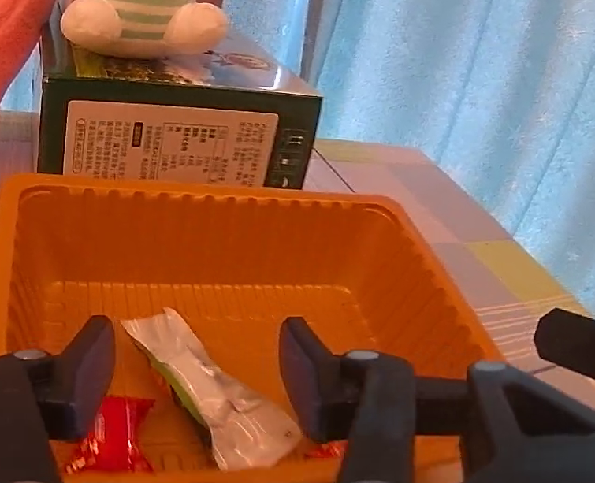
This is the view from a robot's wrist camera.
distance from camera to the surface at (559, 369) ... 438 mm
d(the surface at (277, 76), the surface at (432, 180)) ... 310 mm
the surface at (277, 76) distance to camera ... 451 mm
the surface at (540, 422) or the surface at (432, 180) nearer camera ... the surface at (540, 422)
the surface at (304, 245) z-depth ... 415 mm
